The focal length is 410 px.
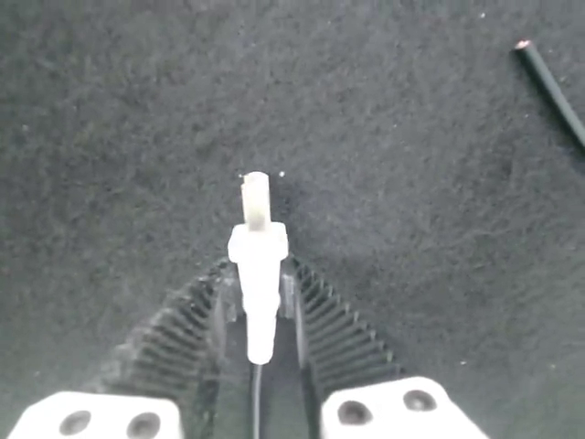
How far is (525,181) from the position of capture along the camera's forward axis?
0.411ft

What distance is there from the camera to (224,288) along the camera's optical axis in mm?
108

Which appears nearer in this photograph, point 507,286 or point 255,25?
point 255,25

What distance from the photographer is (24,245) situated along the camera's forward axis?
0.389 feet

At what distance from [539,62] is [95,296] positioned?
0.14 metres

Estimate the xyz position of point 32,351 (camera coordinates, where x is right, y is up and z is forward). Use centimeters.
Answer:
(-7.8, -4.2, 12.7)

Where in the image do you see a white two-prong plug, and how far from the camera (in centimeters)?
[258, 239], 11.3 centimeters

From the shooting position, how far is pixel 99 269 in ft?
0.40

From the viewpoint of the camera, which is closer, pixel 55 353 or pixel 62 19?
pixel 62 19

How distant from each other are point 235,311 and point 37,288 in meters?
0.06

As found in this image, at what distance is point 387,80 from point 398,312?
0.234 ft

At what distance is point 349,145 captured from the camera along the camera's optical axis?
119 mm

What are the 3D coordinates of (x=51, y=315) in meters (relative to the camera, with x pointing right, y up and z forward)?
(-0.071, -0.031, 0.125)

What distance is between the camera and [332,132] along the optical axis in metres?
0.12

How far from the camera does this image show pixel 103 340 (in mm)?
128

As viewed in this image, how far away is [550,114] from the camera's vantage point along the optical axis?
12.1 centimetres
